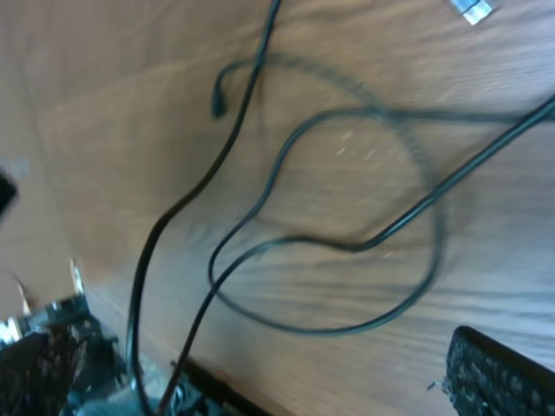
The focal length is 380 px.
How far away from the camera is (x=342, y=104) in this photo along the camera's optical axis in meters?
0.236

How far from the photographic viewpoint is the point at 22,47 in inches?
25.63

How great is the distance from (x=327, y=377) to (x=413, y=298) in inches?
4.79

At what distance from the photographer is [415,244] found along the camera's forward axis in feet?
0.746

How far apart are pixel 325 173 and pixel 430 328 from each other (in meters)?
0.119

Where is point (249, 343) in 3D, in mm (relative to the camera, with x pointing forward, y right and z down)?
(385, -29, 139)

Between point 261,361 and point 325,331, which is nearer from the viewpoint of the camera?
point 325,331

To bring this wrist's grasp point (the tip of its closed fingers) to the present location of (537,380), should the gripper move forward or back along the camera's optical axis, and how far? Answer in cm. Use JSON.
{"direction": "back", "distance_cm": 2.7}

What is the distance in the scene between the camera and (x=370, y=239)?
0.249 m

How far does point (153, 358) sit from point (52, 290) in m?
0.331

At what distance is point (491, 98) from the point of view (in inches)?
7.09

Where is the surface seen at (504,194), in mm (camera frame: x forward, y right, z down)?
(187, 112, -7)

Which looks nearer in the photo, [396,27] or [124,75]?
[396,27]

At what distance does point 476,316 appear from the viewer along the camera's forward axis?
0.213 m

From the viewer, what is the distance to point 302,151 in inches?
10.57

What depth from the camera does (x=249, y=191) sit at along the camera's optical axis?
321 mm

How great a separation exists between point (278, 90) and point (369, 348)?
198 mm

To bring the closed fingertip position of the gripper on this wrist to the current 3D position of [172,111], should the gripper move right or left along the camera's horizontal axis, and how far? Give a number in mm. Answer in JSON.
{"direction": "left", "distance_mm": 101}

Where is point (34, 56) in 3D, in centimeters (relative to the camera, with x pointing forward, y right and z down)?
(61.7, -41.2, -25.8)

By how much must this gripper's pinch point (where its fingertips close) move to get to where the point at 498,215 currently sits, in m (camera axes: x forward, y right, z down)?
(0.097, 0.115, -0.031)

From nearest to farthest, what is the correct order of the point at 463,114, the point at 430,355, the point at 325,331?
the point at 463,114 < the point at 430,355 < the point at 325,331

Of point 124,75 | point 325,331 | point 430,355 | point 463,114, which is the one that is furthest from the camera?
point 124,75

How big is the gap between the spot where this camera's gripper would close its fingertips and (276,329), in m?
0.262

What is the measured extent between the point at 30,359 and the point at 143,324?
556 mm

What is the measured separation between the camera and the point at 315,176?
0.875 feet

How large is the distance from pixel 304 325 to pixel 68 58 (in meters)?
0.484

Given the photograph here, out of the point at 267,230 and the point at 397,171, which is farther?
the point at 267,230
